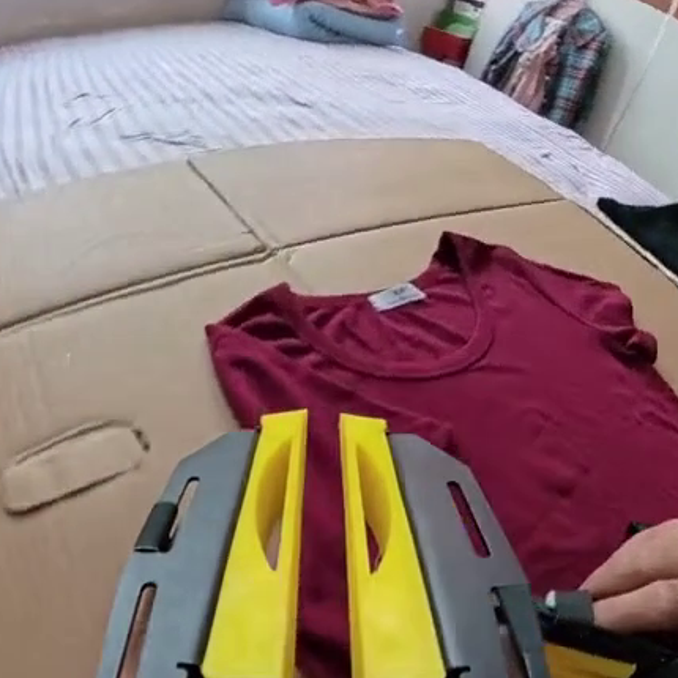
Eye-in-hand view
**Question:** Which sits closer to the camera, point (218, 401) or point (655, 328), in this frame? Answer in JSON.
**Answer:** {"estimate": "point (218, 401)"}

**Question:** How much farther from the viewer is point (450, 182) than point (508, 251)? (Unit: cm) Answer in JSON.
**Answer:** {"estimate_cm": 21.0}

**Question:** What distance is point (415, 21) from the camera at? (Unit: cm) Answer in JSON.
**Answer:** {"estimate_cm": 300.7}

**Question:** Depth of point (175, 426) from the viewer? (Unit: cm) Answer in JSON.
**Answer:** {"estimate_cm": 39.3}

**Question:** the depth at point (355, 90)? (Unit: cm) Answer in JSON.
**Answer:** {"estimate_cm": 145.5}

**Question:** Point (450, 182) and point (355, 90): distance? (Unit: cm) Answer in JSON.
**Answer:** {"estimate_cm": 76.4}

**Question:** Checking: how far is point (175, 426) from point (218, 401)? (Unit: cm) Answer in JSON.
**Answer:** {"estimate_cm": 5.0}

